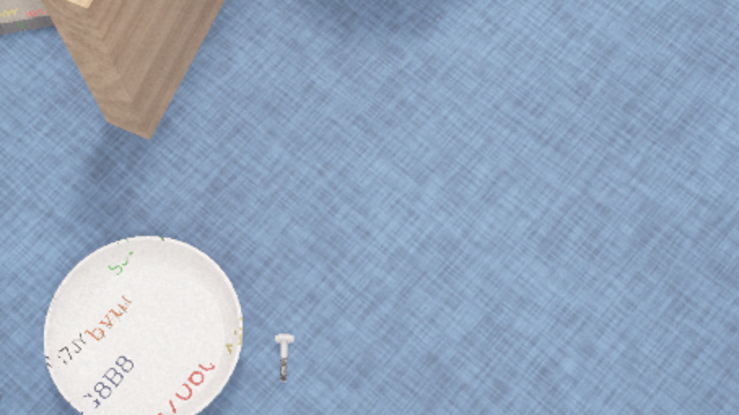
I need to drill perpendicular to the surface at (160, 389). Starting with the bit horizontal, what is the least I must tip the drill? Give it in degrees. 90
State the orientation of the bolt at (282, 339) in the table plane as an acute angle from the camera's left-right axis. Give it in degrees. 90
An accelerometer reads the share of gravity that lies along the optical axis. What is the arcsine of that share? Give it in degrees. 70
